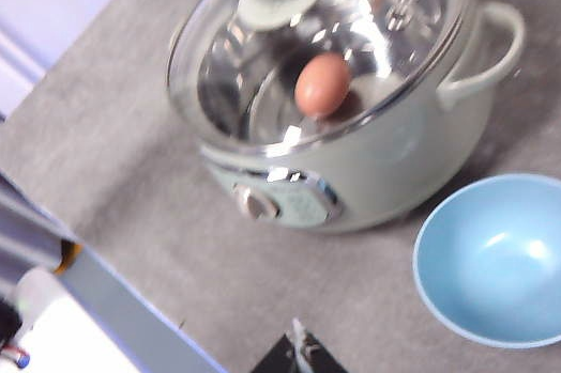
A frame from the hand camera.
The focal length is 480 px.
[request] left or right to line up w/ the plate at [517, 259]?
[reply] right
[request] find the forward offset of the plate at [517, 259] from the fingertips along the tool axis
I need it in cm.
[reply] 20.8
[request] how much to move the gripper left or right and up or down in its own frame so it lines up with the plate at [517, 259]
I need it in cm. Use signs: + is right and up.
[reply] (15.9, -5.9)
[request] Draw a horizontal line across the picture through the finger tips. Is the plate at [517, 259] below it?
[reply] no
